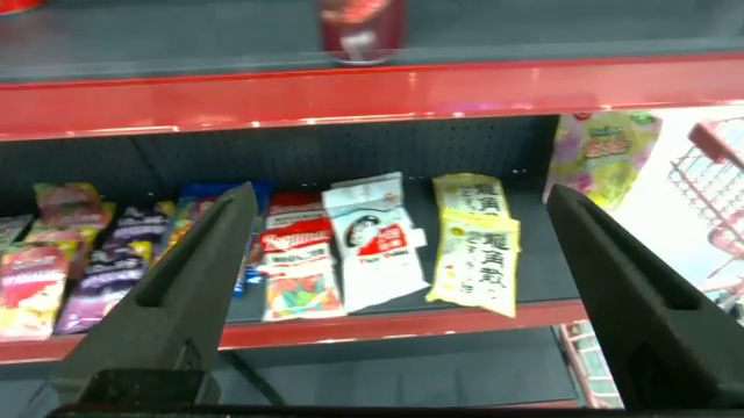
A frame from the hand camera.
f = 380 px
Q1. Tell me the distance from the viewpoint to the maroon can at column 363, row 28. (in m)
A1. It's about 0.267 metres away.

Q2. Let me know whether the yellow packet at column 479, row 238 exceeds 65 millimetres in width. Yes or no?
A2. yes

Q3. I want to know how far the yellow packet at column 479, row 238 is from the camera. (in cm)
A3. It's 66.8 centimetres away.

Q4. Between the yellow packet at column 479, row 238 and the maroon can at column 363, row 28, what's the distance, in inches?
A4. Somewhere around 18.9 inches.

